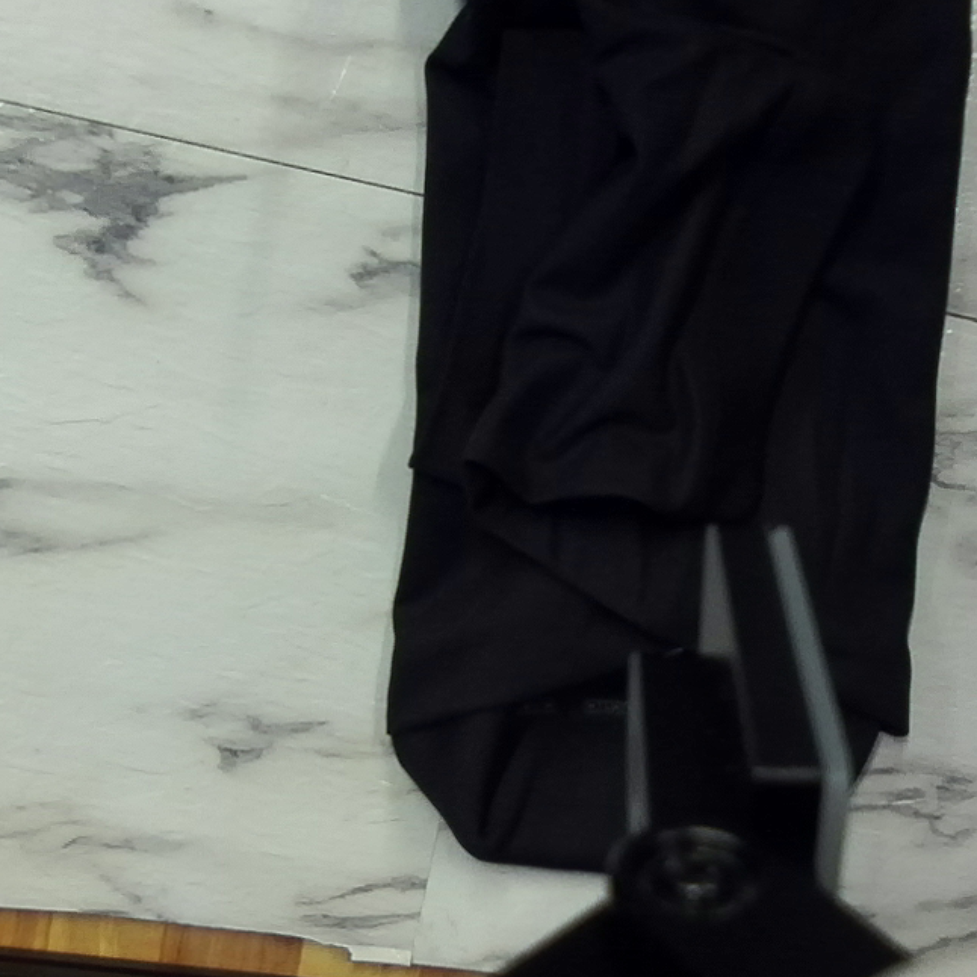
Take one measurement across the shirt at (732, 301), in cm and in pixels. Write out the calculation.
Actual size ≈ 18.5 cm
Opposite edges: (422, 301), (945, 301)
Apparent size = 945 - 422 = 523 px
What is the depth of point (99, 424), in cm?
53.1
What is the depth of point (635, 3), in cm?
49.3
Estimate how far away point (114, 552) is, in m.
0.542
